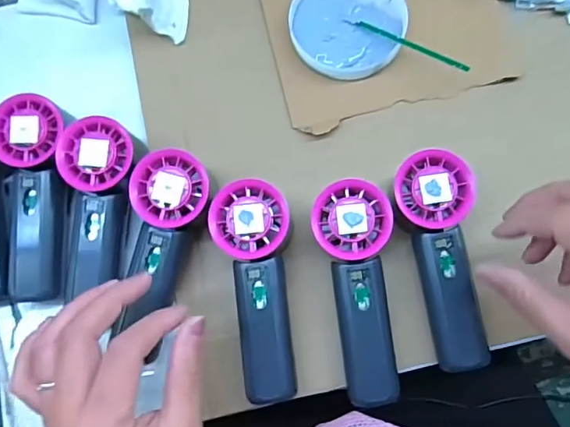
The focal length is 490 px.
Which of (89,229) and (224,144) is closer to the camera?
(89,229)

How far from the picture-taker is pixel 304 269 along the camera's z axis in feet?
1.27

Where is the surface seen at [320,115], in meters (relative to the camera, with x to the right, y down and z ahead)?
(0.031, -0.084, 0.418)

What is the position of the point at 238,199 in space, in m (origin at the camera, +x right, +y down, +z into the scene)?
(-0.033, -0.010, 0.352)

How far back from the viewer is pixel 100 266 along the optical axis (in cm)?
37.2

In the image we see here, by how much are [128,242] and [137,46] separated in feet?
0.59

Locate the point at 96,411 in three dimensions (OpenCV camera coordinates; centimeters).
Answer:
(-9.9, 10.4, 26.3)

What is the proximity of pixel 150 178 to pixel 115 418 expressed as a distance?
6.53 inches

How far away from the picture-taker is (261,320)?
13.68 inches

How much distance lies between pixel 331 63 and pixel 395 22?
67 millimetres

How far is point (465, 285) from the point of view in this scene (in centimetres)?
34.2

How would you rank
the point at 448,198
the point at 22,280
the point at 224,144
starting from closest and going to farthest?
the point at 448,198 < the point at 22,280 < the point at 224,144

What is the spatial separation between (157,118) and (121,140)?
62mm

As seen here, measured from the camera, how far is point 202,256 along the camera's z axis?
0.40 metres

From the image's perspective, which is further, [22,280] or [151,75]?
[151,75]

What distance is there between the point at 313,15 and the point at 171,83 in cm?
14.0

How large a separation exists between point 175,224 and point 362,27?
0.779ft

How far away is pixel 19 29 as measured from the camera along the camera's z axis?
0.46 m

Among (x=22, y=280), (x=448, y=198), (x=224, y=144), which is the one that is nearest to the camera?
(x=448, y=198)

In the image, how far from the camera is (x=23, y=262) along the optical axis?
1.236 feet

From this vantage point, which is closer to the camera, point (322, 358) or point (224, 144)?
point (322, 358)

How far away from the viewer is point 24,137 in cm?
38.1

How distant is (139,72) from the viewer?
43.9cm
